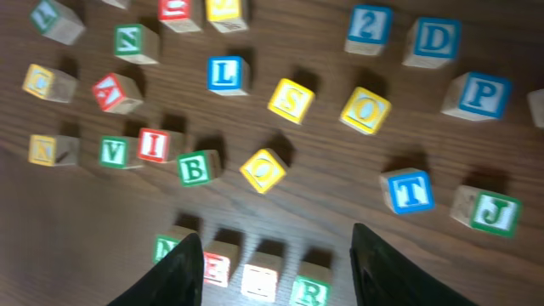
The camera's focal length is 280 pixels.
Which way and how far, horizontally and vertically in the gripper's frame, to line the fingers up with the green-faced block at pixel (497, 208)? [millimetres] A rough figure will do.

Aligning the claw with the green-faced block at pixel (497, 208) in the tool frame takes 173 millimetres right and 55 millimetres down.

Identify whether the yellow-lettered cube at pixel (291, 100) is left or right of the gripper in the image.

Right, I think.

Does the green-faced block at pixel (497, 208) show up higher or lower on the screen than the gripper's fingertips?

The green-faced block at pixel (497, 208) is higher in the image.

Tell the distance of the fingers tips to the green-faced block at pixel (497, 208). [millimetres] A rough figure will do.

About 208 millimetres from the green-faced block at pixel (497, 208).

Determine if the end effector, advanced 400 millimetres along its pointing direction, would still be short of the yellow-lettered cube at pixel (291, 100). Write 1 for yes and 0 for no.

0

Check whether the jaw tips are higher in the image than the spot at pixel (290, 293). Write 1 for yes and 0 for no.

1.

